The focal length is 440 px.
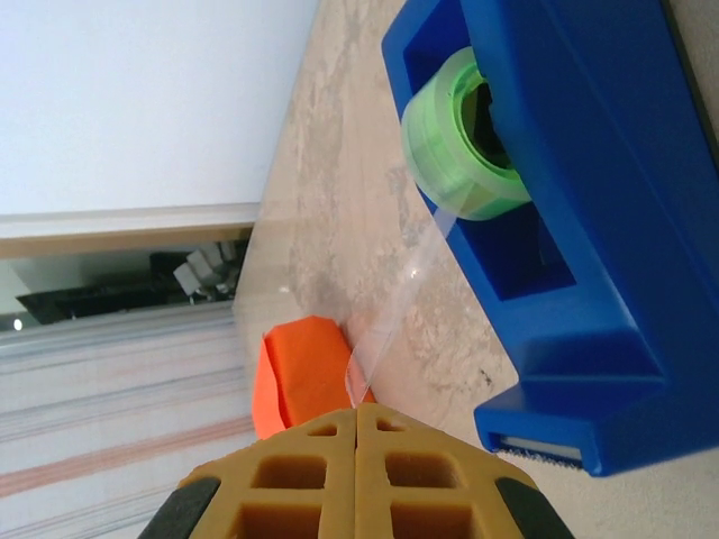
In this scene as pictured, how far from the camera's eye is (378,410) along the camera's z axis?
8.8 cm

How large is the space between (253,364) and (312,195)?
1.581 ft

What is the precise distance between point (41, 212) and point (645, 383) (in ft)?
2.262

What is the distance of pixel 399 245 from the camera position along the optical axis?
0.294 meters

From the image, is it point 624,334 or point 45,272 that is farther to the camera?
point 45,272

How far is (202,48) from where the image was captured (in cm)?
43.9

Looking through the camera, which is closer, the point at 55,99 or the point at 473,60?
the point at 473,60

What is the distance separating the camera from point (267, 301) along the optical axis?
25.78 inches

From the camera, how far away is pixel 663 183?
112mm

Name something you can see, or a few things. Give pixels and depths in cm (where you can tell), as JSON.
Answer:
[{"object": "orange parcel", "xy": [294, 376], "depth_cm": 34.5}, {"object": "dispenser", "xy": [595, 225], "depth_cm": 10.4}, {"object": "green roll", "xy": [461, 152], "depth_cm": 11.2}, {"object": "clear tape strip", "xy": [393, 303]}, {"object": "counter", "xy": [337, 191], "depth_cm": 37.6}]

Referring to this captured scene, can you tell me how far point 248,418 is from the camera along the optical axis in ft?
3.009

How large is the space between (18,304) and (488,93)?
13.808 ft

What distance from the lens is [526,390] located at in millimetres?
131

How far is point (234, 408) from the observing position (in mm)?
917

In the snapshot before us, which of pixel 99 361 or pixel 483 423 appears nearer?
pixel 483 423

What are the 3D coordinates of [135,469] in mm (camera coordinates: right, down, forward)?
(-410, 376, 812)

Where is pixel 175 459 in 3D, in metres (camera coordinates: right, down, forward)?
(-0.347, 0.370, 0.842)

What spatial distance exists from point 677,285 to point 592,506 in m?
0.118
